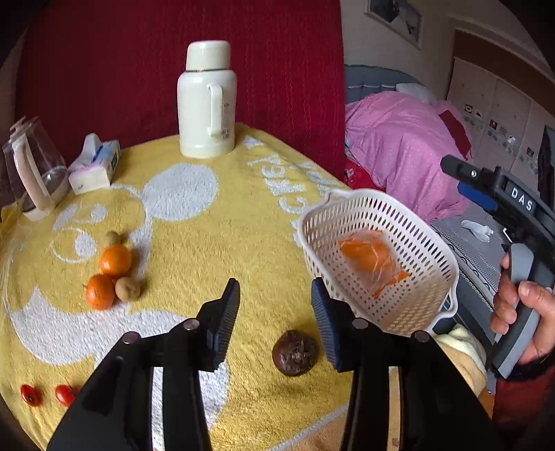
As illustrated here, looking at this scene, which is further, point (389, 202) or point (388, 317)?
point (389, 202)

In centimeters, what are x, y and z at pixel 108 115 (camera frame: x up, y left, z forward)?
(45.6, 66.9, 56.8)

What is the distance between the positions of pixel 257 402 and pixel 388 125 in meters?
1.33

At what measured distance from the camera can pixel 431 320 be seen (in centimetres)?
13.5

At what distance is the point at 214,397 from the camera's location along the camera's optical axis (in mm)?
135

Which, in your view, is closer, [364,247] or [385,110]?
[364,247]

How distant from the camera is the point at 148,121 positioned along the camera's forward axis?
676 millimetres

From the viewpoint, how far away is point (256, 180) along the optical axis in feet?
1.18

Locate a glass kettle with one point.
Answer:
[33, 169]

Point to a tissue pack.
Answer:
(95,164)

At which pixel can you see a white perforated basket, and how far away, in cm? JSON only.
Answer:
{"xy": [377, 256], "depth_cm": 20.8}

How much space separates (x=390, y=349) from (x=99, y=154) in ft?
1.65

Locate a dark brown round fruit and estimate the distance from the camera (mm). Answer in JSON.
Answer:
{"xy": [295, 352], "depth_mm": 144}

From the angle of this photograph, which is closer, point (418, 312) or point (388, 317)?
point (418, 312)

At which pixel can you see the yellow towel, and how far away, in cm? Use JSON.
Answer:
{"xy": [215, 243], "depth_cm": 25.5}

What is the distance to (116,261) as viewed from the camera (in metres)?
0.18

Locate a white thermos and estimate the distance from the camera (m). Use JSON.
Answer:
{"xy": [207, 100], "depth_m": 0.320}

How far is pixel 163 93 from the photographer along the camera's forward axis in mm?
646

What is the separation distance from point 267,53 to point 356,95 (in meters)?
0.82

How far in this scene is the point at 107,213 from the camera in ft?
0.83

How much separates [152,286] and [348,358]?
0.700ft

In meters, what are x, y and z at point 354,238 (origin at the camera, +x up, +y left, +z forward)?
(-0.011, -0.088, 0.225)

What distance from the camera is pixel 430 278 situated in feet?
0.68
